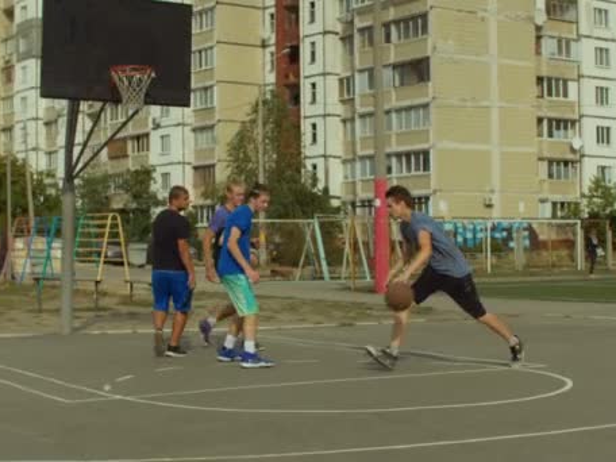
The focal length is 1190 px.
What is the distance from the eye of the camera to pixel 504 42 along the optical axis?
71.0 meters

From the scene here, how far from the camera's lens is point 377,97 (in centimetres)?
2800

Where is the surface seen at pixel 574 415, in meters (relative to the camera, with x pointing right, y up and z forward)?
(2.13, -1.47, 9.52)

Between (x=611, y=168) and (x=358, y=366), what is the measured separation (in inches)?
2699

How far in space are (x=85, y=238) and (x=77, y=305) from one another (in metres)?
4.40

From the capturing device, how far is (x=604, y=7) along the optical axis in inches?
3120

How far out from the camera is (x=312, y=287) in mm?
34533

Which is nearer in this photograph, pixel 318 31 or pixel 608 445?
pixel 608 445

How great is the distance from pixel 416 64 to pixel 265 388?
59.8 m

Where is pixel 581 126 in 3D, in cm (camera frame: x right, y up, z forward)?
(1761, 674, 7664)

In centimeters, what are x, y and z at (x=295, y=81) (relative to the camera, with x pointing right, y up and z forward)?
(-85, 994, 7952)

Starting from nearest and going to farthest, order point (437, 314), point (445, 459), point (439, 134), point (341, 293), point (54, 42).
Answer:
1. point (445, 459)
2. point (54, 42)
3. point (437, 314)
4. point (341, 293)
5. point (439, 134)

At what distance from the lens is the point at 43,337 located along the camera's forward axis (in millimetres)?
17241

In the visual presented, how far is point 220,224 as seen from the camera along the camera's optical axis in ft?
47.2

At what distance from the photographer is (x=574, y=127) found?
76088 millimetres

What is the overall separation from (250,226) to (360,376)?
2.14 meters

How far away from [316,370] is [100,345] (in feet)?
13.9

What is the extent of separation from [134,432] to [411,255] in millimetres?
5004

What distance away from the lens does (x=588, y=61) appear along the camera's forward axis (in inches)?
3052

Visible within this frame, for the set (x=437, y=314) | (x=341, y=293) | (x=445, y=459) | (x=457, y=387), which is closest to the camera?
(x=445, y=459)

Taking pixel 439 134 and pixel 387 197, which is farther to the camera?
pixel 439 134

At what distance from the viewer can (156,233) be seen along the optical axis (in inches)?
568

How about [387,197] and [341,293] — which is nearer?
[387,197]
